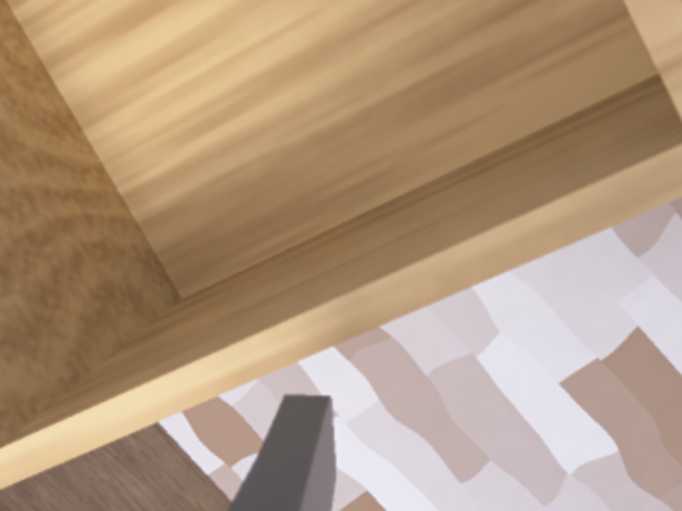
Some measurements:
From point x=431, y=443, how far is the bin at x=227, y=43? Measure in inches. 3.4 in
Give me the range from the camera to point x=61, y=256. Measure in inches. 8.2 in
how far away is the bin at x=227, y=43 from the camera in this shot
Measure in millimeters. 212 mm
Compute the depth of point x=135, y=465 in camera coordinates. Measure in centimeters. 149.3 cm
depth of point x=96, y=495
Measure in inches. 60.2 in
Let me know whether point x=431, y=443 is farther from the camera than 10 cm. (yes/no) yes
